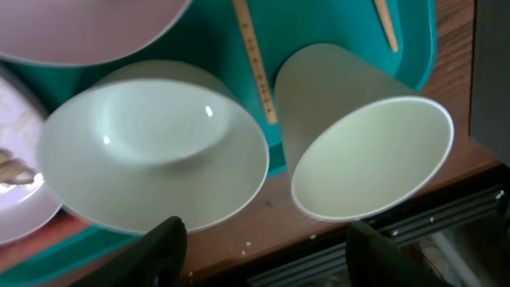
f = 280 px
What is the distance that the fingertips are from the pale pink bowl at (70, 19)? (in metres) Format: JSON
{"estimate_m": 0.118}
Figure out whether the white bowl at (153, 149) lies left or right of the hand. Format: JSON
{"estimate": "left"}
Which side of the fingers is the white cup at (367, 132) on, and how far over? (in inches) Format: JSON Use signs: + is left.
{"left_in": -2.2}
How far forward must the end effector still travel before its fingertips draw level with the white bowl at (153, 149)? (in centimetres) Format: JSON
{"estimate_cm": 9.9}
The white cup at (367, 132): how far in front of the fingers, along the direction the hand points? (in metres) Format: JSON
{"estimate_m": 0.068}
